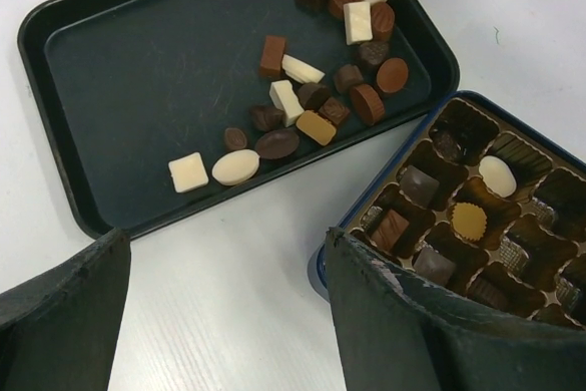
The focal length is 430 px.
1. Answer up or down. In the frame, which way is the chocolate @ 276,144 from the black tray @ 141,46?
down
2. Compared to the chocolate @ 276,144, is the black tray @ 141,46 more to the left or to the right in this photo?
left
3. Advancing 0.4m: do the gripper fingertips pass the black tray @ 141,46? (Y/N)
Y
